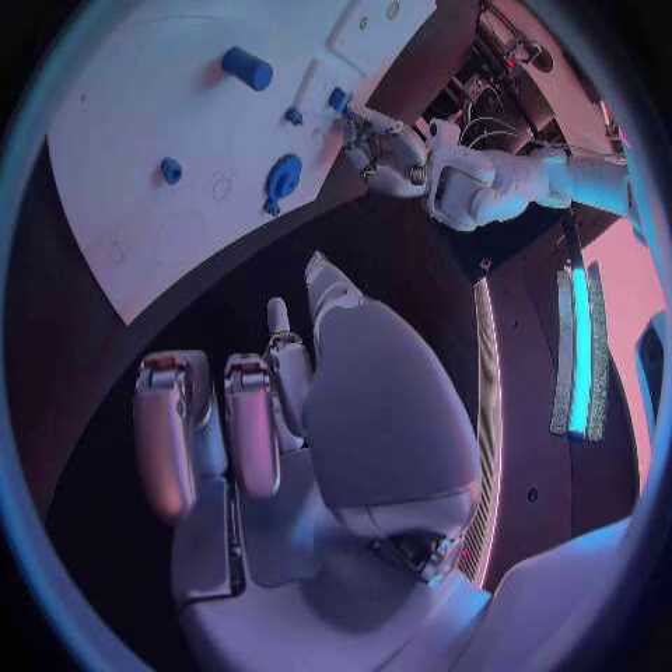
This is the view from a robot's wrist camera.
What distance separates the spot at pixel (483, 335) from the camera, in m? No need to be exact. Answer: 1.69
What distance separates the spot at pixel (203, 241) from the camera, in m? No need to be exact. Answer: 0.19
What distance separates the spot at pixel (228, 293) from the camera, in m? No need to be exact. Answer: 0.31
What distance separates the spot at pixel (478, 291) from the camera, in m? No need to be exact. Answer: 2.14
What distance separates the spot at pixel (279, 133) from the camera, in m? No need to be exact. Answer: 0.16
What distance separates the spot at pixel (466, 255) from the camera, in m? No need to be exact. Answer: 2.21
